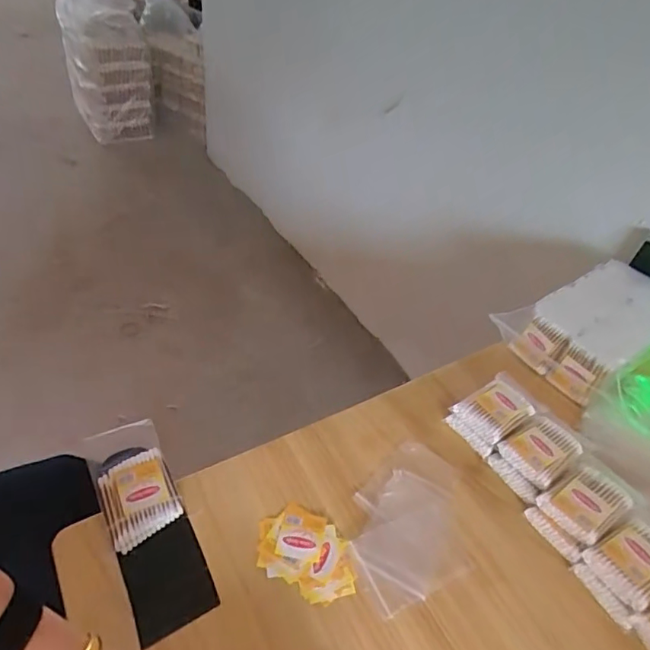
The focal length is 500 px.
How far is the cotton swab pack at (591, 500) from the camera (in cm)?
47.8
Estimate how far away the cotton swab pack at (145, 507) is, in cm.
45.6
